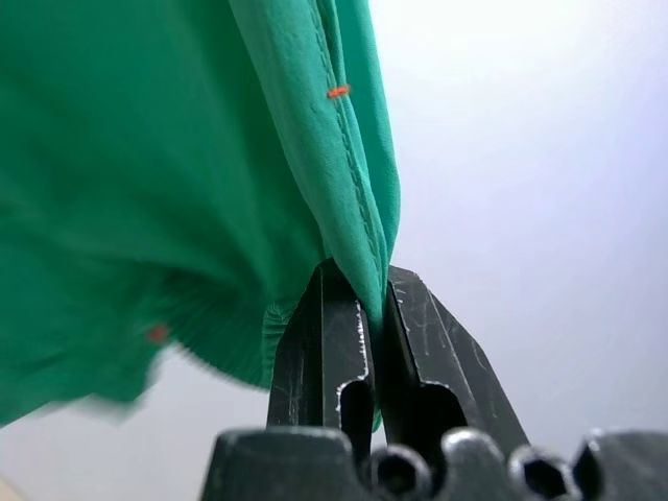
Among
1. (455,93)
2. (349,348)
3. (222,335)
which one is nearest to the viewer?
(349,348)

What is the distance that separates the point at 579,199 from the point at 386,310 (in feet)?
2.06

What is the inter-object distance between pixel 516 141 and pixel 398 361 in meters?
0.56

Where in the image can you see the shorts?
(158,177)

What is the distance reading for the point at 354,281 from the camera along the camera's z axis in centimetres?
7.1

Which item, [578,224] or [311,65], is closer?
[311,65]

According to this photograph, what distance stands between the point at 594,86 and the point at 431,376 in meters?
0.65

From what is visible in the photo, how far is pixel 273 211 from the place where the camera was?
0.314 ft

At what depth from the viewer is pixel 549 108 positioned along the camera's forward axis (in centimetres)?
54.6

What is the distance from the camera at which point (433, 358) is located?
6.4 centimetres

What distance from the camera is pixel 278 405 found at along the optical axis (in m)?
0.06

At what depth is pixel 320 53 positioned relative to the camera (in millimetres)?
65

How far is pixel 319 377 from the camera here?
60 mm

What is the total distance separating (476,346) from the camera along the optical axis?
0.07 m

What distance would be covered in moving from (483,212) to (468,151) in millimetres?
85

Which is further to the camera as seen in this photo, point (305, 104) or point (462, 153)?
point (462, 153)

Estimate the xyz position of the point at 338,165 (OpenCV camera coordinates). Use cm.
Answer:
(0.2, -1.4, 6.7)

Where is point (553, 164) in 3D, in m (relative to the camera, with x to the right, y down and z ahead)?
(0.308, -0.117, 0.567)
